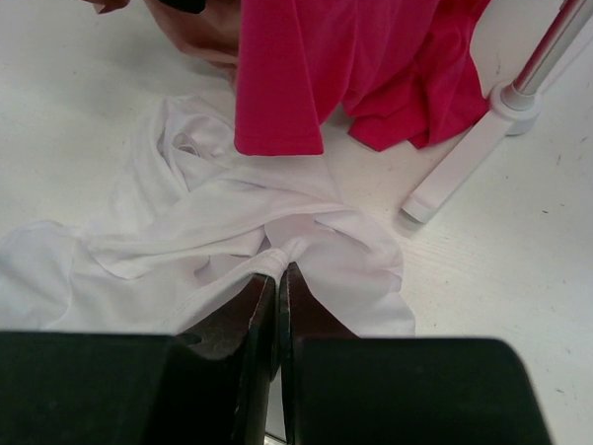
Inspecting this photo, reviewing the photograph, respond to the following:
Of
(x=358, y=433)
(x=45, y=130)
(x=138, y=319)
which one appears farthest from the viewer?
(x=45, y=130)

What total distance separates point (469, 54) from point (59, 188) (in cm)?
47.9

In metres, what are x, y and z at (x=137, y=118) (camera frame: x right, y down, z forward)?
(-0.184, -0.120, 0.447)

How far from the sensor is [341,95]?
0.302 meters

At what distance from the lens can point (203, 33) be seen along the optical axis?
0.409 meters

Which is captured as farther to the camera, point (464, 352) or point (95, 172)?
point (95, 172)

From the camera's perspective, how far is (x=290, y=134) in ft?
0.910

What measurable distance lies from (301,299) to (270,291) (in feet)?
0.039

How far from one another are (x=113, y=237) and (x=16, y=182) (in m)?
0.147

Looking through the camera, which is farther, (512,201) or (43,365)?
(512,201)

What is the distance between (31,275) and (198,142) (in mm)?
203

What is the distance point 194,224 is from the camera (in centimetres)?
36.2

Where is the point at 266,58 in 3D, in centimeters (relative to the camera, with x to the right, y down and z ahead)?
(-1.7, -9.5, 22.5)

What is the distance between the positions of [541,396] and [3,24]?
2.446ft

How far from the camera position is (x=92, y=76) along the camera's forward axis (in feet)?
1.542

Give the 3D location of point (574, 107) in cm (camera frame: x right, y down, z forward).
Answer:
(32.5, -13.5, 44.8)

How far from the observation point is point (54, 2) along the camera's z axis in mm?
516

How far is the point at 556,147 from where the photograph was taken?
428mm

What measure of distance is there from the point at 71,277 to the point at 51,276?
0.024 metres

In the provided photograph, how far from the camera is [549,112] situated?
444mm

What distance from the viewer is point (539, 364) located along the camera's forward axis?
1.133 feet

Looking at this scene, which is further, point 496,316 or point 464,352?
point 496,316

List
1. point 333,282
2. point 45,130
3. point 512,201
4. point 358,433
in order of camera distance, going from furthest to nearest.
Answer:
1. point 45,130
2. point 512,201
3. point 333,282
4. point 358,433
